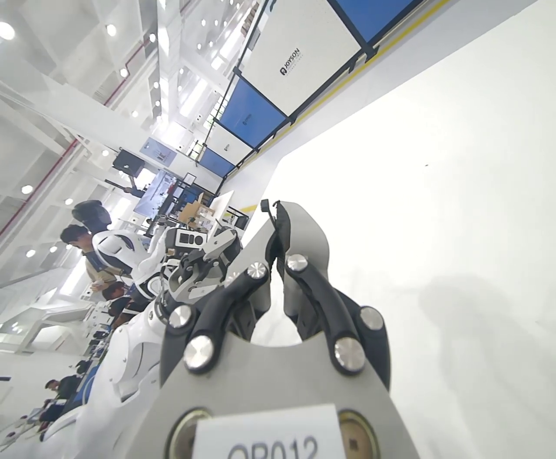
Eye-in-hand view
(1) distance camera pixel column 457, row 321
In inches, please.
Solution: 6.8 in
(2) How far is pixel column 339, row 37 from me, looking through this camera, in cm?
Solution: 193.8 cm
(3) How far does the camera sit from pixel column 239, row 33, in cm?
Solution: 519.4 cm
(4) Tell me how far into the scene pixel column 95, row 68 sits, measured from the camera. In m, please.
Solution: 4.735 m
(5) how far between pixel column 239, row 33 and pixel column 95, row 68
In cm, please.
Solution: 370.5 cm
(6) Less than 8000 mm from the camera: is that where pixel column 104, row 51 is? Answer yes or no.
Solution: yes
